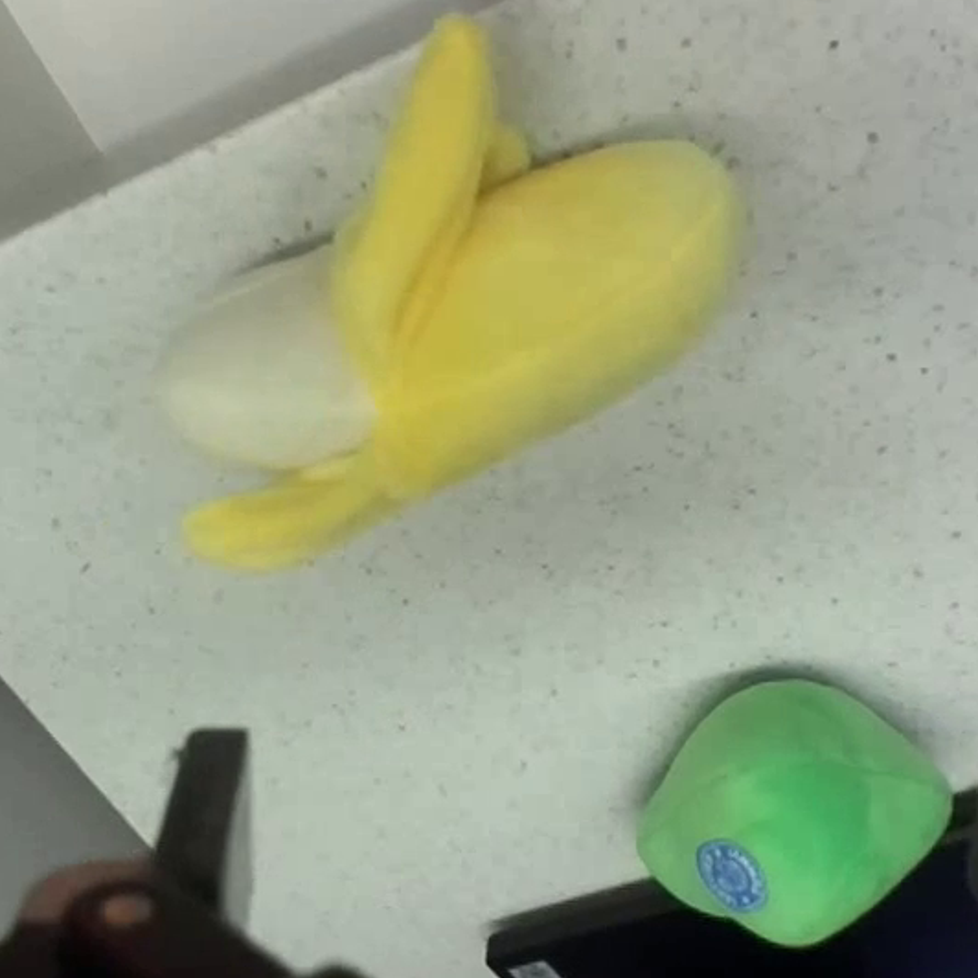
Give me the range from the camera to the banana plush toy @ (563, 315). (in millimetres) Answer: 254 mm
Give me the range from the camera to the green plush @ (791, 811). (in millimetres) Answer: 335 mm
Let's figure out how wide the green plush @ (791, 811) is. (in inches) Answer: 2.5 in
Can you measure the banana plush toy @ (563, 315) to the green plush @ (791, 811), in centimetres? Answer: 15.1 cm
